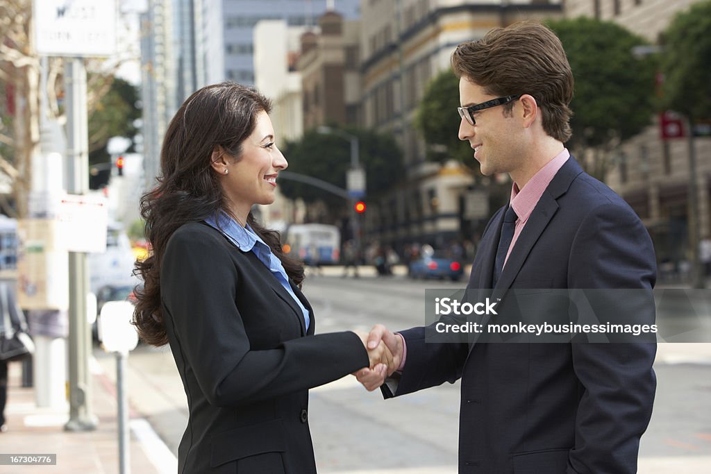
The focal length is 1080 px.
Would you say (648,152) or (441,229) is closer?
(648,152)

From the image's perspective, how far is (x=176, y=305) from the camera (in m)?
2.87

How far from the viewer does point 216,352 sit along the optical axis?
2.80 m

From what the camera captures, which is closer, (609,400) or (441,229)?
(609,400)

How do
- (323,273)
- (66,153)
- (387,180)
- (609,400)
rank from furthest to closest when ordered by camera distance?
(387,180) > (323,273) > (66,153) > (609,400)

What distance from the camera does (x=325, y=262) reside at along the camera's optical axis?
65.2m

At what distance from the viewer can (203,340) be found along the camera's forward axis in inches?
110

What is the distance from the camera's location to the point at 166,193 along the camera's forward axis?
3.17 m

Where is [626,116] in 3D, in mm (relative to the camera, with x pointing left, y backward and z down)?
(-10075, -40031, -4463)

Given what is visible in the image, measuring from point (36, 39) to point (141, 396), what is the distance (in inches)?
219

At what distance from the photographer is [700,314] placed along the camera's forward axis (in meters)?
3.31

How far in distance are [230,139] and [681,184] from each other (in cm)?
3921

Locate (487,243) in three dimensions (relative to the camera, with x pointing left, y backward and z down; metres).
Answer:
(-0.42, -3.39, 0.02)

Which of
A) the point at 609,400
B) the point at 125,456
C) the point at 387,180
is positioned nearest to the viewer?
the point at 609,400

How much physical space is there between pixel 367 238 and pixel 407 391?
72.5m

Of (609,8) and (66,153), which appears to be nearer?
(66,153)

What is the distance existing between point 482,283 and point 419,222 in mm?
63274

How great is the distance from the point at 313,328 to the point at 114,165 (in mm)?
9440

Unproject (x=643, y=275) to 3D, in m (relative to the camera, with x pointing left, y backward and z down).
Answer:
(-0.77, -2.87, 0.10)

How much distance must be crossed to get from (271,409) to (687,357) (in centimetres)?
1395

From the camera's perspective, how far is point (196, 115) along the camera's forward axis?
10.4 ft

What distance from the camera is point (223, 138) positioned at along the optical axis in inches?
125

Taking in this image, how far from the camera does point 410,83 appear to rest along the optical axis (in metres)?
68.2
